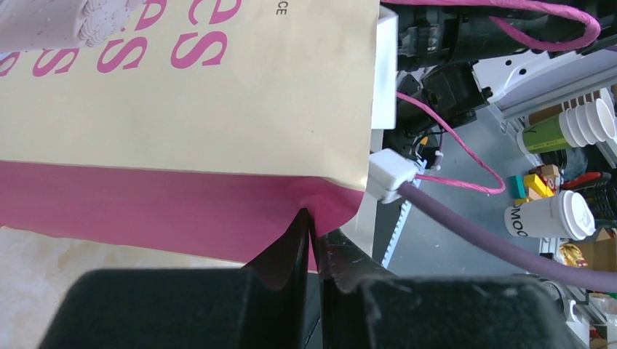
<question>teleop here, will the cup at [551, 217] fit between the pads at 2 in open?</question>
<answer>nope</answer>
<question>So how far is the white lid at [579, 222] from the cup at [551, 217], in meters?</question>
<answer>The distance is about 0.042 m.</answer>
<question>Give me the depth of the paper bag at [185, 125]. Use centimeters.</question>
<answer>Its depth is about 11.5 cm.</answer>
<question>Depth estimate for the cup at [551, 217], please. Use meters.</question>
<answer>Roughly 0.567 m from the viewpoint.</answer>
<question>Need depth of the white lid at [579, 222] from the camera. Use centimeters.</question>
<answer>About 55.3 cm.</answer>
